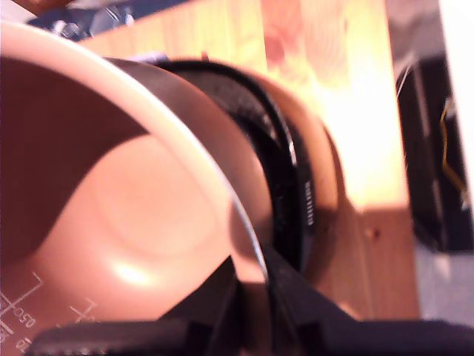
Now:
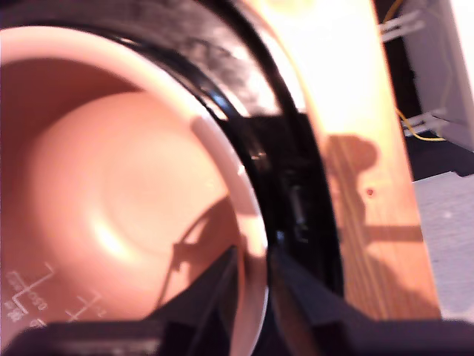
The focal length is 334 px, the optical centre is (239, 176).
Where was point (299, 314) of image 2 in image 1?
on the gripper
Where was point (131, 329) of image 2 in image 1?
on the gripper
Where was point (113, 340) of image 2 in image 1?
on the gripper
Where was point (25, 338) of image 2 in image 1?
on the gripper
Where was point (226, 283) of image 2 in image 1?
on the gripper
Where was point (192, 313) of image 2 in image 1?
on the gripper
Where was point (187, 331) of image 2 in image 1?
on the gripper
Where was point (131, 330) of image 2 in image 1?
on the gripper
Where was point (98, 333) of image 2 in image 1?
on the gripper
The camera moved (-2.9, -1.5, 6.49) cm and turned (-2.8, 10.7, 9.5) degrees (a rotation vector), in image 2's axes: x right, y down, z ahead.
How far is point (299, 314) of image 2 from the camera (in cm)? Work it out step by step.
Match in image 1: it moves with the camera, so can't triangulate
Estimated depth: about 8.5 cm
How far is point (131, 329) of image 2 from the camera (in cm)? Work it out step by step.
Match in image 1: it moves with the camera, so can't triangulate
Estimated depth: about 5.7 cm
